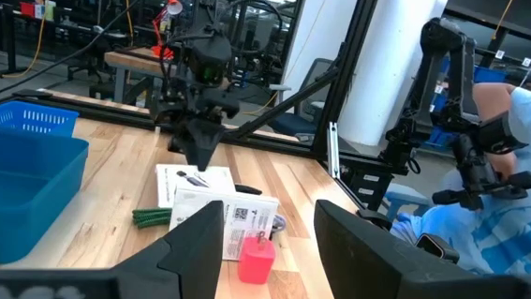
In the robot's view, is the pink plug narrower than 15 millimetres?
no
What displacement of the white box near (249, 209), in camera-frame left/right, up/down and forward/back, would make it coincide with the pink plug near (258, 252)? I need it in mm. Positive means right and up and forward.
(9, -45, -6)
